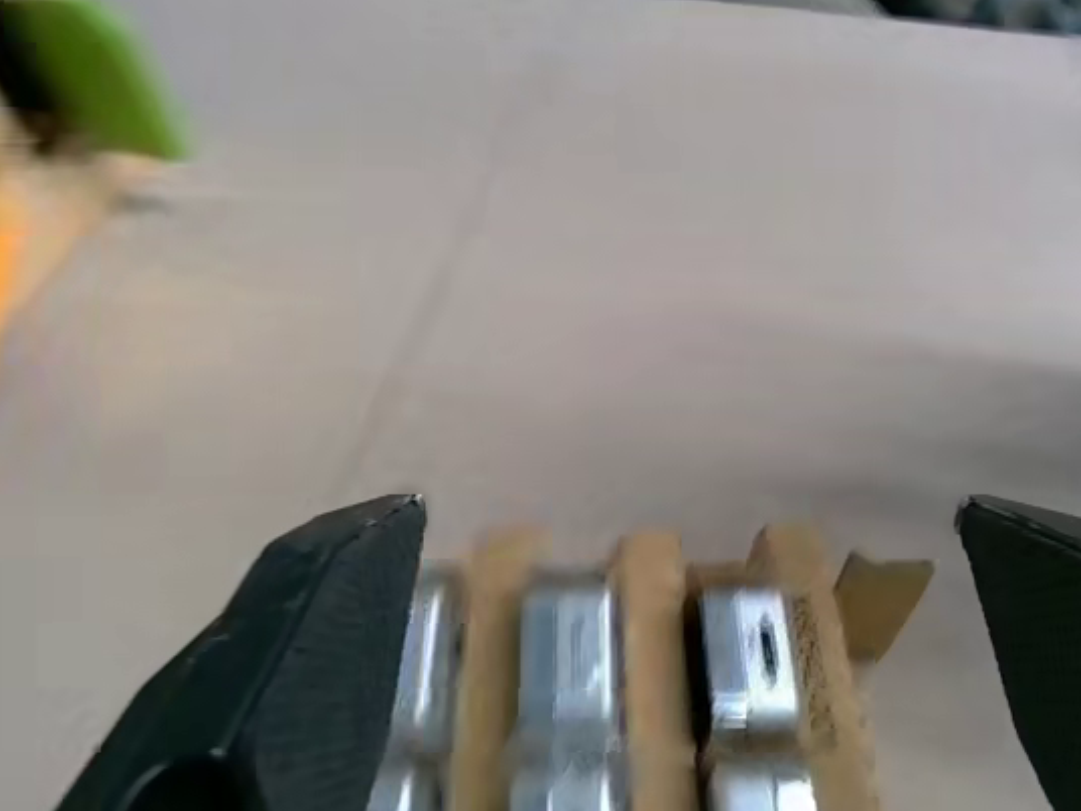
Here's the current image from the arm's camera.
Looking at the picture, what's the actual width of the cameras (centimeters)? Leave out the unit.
2.5

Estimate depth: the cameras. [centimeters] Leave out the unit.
20.0

